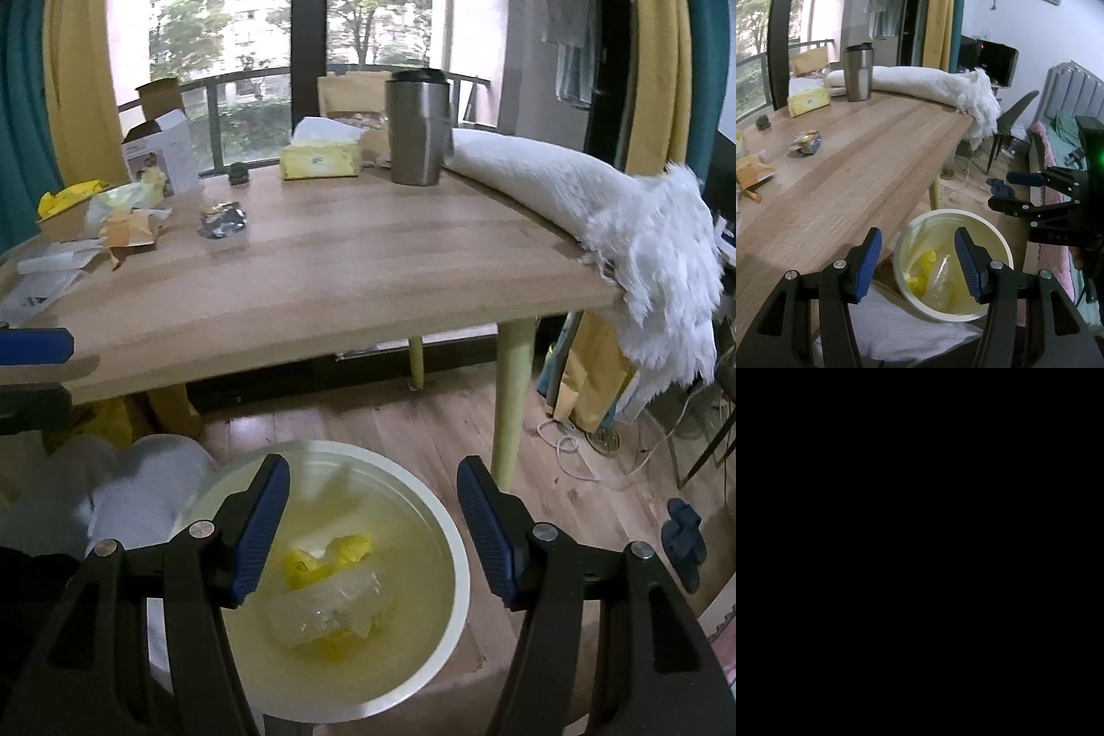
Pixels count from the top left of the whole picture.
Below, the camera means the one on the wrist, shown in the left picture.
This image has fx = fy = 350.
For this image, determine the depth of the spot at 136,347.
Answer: 18.4 cm.
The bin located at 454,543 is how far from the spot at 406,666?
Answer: 10.7 cm.
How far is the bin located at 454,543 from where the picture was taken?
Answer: 23.0 cm.
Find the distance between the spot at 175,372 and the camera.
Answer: 17.5 cm.
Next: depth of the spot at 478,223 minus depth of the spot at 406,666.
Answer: 13.0 cm.
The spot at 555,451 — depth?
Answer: 92.3 cm.
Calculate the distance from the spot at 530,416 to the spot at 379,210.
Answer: 91.9 cm.
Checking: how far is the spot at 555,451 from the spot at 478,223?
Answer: 85.4 cm.
